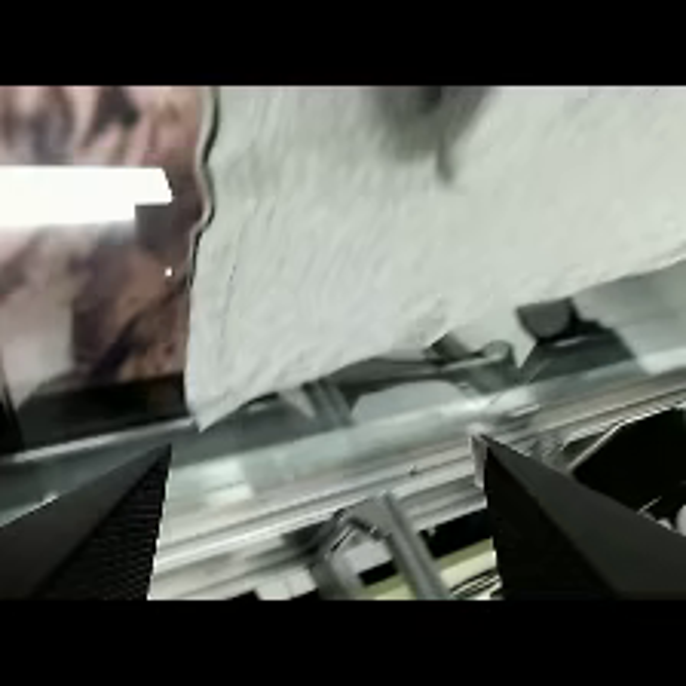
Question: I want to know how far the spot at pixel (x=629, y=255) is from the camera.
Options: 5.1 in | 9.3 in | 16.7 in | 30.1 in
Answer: 16.7 in

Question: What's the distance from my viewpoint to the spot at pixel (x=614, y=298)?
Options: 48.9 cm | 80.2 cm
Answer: 48.9 cm

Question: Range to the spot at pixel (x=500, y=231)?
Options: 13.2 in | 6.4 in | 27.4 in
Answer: 13.2 in

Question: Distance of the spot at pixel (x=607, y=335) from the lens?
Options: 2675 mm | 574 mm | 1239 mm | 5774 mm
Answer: 574 mm

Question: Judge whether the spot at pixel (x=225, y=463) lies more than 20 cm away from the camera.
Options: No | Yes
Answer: Yes

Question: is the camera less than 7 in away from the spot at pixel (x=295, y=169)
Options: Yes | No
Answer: No

